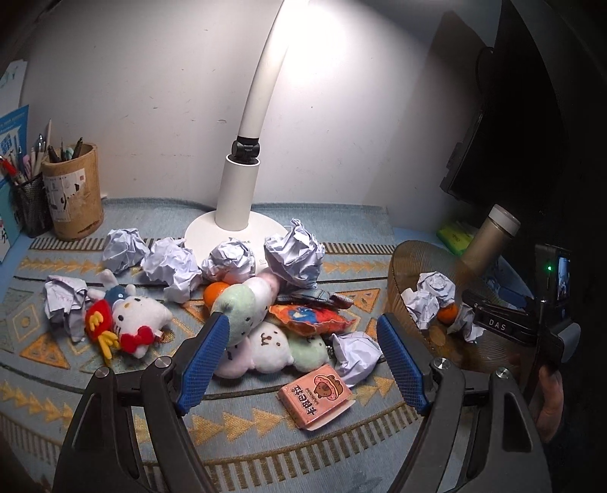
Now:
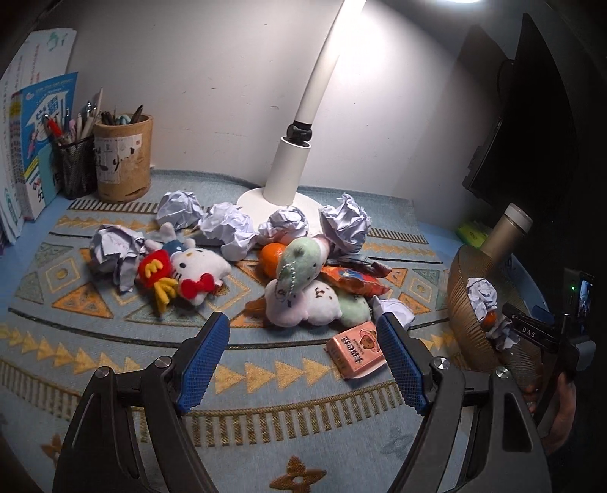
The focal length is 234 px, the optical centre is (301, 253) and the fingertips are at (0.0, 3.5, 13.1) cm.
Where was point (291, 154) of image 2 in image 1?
[237, 174]
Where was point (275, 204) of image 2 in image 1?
[226, 229]
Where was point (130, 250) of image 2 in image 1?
[74, 303]
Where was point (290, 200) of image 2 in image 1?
[244, 223]
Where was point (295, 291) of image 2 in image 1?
[234, 343]
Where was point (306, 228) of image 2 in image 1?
[251, 263]
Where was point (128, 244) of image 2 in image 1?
[71, 296]
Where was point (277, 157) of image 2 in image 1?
[224, 178]
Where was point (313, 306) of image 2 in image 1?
[258, 355]
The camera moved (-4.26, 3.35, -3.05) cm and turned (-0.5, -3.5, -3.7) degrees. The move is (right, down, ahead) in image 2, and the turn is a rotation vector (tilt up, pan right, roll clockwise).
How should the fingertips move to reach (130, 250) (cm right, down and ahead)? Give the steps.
In image 1: (74, 303)
Lens distortion: too large to triangulate
Estimated depth ≈ 17.7 cm
Right of the camera ≈ -16.1 cm
Down from the camera ≈ -0.2 cm
From the fingertips = (right, down, depth) - fingertips = (-16.1, -0.2, 17.7) - (0.0, 3.5, 13.1) = (-16.1, -3.7, 4.6) cm
Would the fingertips close on that exact spot? no
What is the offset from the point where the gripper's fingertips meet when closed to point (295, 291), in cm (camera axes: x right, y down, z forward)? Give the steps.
In image 1: (234, 343)
Lens distortion: too large to triangulate
Estimated depth ≈ 19.8 cm
Right of the camera = (x - centre x) · depth / focal length = (295 - 301) · 19.8 / 234 = -0.5 cm
Down from the camera = (y - centre y) · depth / focal length = (291 - 253) · 19.8 / 234 = 3.2 cm
From the fingertips = (right, down, depth) - fingertips = (-0.5, 3.2, 19.8) - (0.0, 3.5, 13.1) = (-0.5, -0.3, 6.7) cm
Would the fingertips close on that exact spot? no
